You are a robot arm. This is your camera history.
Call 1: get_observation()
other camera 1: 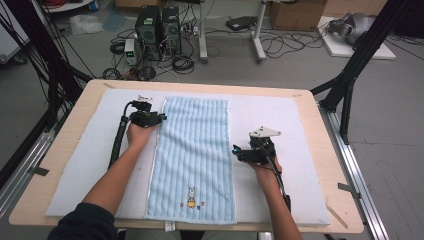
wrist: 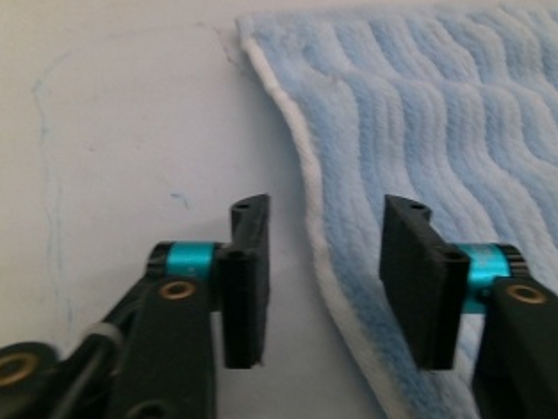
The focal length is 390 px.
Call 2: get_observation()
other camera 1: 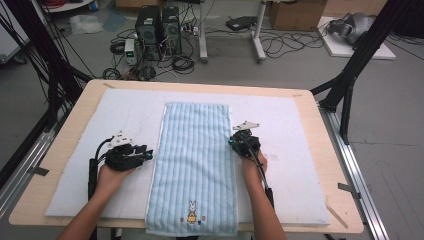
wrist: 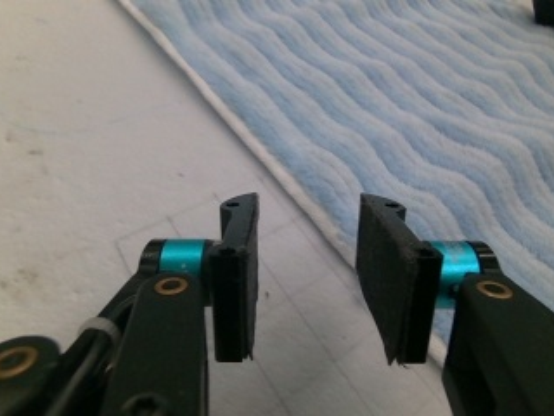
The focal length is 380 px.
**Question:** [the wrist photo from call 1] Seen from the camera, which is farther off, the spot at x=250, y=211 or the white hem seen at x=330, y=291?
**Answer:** white hem seen at x=330, y=291

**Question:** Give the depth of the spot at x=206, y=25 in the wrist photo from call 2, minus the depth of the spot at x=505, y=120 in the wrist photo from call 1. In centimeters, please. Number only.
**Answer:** 6.4

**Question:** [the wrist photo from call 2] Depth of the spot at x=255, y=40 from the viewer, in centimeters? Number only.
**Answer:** 21.5

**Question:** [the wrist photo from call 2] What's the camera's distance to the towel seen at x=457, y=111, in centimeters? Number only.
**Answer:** 20.0

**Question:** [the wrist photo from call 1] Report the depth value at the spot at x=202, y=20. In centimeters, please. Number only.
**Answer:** 17.2

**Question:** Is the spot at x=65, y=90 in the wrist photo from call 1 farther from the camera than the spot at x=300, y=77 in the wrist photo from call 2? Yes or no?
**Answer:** no

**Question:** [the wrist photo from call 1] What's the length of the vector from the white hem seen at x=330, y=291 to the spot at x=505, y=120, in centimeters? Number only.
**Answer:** 10.7

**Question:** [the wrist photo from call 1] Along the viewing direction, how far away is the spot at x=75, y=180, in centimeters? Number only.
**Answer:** 12.1

